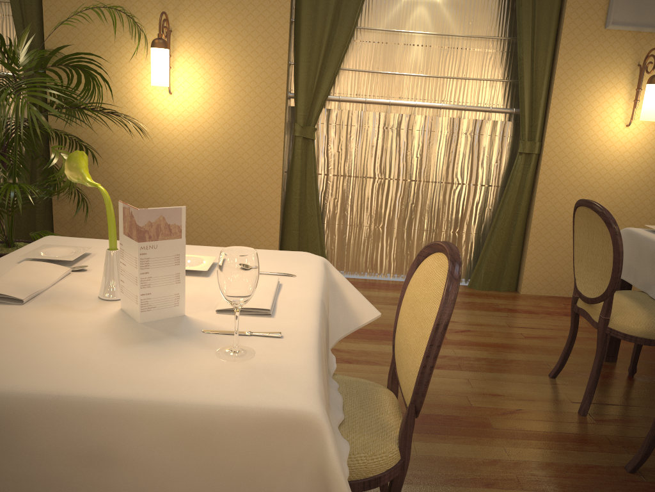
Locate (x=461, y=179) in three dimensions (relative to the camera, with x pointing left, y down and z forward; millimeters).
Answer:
(-1005, -502, 4256)

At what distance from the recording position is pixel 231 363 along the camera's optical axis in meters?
1.17

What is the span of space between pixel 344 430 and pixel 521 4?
3386 millimetres

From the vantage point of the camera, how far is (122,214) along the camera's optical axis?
53.1 inches

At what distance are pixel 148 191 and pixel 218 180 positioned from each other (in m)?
0.51

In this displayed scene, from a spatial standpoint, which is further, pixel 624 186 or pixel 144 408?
pixel 624 186

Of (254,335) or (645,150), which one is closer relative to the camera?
(254,335)

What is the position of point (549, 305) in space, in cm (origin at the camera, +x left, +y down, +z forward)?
(-159, 42, 407)

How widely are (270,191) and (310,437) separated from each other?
317 centimetres

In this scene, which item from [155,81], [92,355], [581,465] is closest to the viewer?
[92,355]

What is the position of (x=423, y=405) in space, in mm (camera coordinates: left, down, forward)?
(-435, 719, 2565)

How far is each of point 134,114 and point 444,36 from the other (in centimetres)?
226

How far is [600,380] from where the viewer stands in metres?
2.94

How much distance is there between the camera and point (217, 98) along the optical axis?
12.9ft

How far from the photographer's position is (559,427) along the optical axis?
2.46 m

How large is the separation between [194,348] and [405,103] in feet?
10.7

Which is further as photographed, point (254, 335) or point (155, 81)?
point (155, 81)

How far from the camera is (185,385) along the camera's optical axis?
3.50 ft

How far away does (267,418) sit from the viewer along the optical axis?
1.02 metres

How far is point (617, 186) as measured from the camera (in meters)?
4.09

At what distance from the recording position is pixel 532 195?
164 inches

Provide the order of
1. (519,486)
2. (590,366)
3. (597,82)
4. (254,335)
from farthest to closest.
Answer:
(597,82) > (590,366) > (519,486) > (254,335)

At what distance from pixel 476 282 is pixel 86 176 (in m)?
3.39
